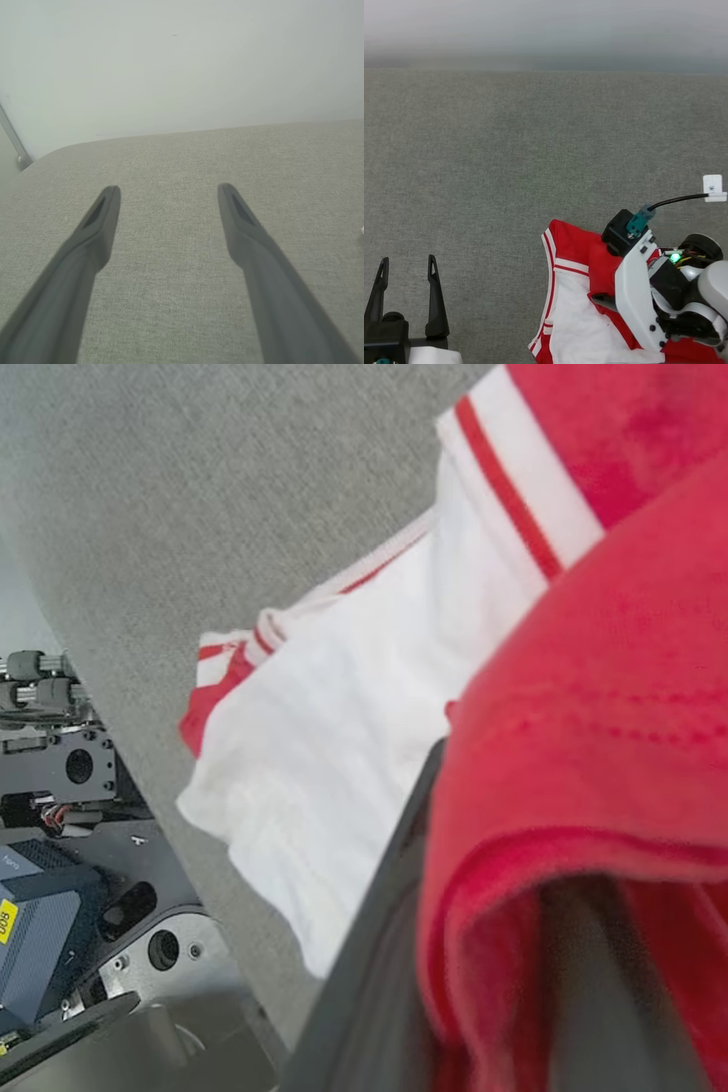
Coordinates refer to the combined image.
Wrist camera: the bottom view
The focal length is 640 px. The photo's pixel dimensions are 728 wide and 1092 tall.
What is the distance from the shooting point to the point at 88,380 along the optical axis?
0.206 metres

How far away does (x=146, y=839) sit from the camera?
46.7 cm

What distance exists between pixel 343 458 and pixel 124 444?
0.255 feet

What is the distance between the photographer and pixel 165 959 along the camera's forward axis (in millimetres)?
455

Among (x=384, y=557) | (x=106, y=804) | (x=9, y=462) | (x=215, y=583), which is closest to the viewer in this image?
(x=384, y=557)

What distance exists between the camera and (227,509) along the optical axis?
0.587ft

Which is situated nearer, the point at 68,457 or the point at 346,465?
the point at 346,465

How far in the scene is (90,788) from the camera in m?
0.444

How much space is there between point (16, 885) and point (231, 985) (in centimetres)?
15.9

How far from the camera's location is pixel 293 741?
165mm

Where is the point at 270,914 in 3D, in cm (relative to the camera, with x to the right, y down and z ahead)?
(-2.5, 5.1, 18.1)

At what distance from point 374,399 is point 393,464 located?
0.018 metres

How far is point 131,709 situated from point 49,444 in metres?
0.092

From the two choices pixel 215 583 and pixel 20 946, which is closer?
pixel 215 583

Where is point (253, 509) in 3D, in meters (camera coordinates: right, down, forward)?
(-0.029, -0.059, 0.174)

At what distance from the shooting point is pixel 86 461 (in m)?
0.207

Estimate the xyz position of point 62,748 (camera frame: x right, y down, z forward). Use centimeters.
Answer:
(-19.4, 1.2, 45.0)

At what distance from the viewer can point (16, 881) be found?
459mm

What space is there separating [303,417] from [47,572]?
104 mm

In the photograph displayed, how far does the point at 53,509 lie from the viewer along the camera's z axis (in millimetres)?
216

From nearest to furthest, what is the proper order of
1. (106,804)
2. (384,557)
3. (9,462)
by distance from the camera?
1. (384,557)
2. (9,462)
3. (106,804)

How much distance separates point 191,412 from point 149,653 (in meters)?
0.069

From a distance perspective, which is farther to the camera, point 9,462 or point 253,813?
point 9,462
